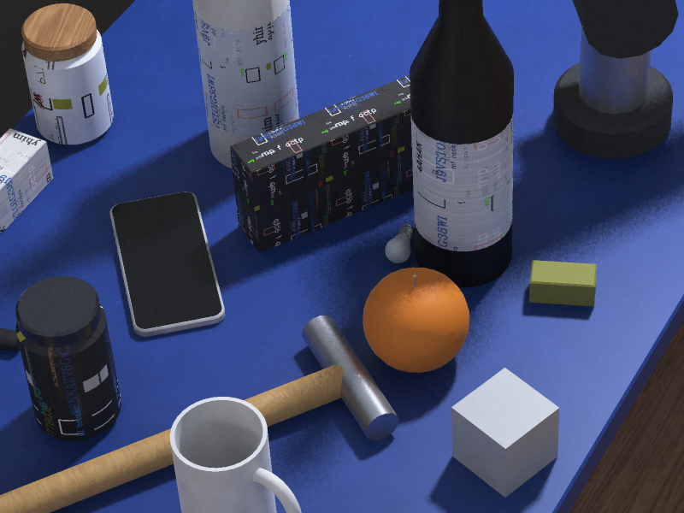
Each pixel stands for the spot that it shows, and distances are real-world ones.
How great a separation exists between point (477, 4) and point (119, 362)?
38.9cm

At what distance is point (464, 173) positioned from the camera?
160.9cm

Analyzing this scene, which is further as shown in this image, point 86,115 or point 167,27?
point 167,27

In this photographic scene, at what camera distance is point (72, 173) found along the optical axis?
1.808 metres

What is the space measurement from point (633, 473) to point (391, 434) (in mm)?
900

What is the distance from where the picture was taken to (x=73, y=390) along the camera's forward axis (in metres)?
1.556

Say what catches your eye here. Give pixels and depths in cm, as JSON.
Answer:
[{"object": "box", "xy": [324, 166], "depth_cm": 170.5}]

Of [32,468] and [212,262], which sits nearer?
[32,468]

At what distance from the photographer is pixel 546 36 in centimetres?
190.5

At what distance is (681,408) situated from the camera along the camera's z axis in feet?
8.203

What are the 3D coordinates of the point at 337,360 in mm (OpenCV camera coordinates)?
(-3, 77, 1612)

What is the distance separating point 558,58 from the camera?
1883 millimetres

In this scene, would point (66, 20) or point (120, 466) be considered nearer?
point (120, 466)

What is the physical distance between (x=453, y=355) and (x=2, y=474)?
340 millimetres

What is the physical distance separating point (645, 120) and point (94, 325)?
0.506 metres

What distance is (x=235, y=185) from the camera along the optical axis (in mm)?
1718

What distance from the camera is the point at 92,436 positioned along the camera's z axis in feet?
5.235

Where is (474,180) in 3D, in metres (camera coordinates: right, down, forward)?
(0.098, -0.056, 1.615)
